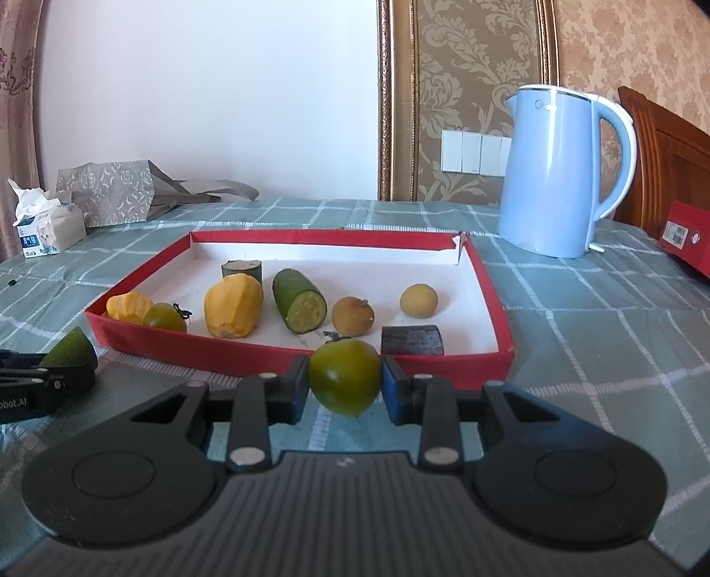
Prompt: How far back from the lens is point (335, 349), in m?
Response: 0.128 m

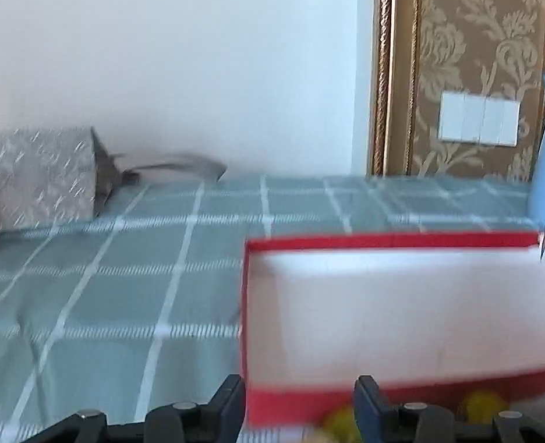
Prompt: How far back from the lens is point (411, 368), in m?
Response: 0.276 m

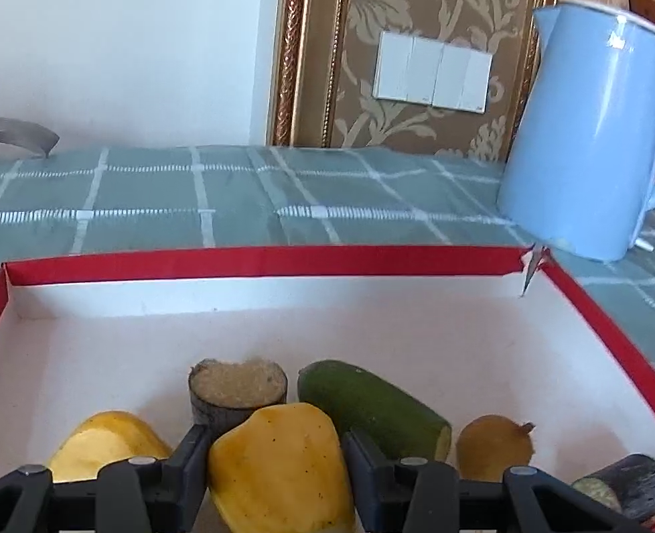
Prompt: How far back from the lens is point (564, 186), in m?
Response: 0.424 m

